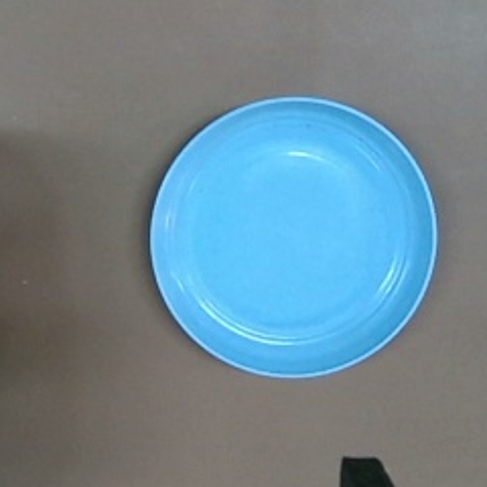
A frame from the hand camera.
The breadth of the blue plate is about twenty centimetres.
